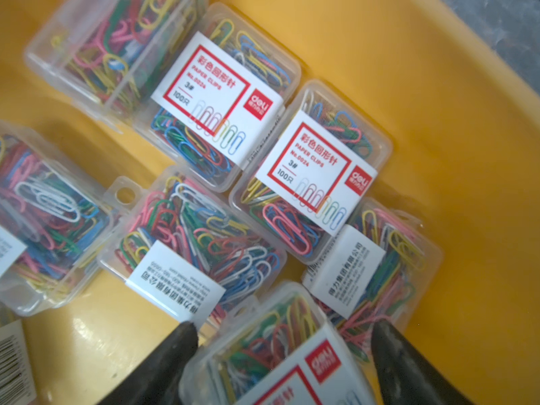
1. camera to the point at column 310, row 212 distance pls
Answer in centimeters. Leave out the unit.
10.4
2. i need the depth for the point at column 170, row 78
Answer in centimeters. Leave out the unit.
10.2
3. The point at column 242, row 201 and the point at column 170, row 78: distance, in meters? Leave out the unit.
0.059
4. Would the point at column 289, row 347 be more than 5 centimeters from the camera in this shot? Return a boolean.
True
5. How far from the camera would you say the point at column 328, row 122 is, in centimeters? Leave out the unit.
10.6
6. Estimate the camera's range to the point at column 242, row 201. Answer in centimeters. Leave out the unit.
10.4
